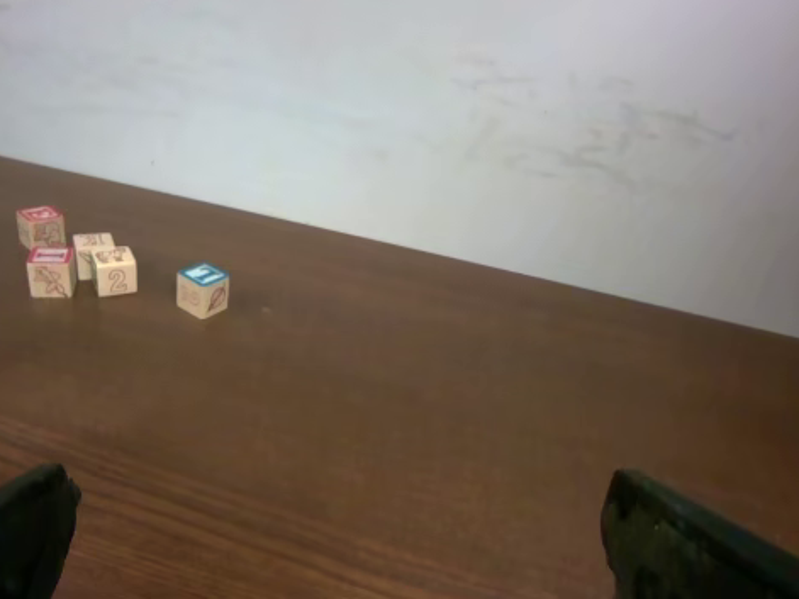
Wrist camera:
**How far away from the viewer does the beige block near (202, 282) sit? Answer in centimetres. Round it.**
43 cm

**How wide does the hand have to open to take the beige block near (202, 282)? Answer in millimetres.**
42 mm

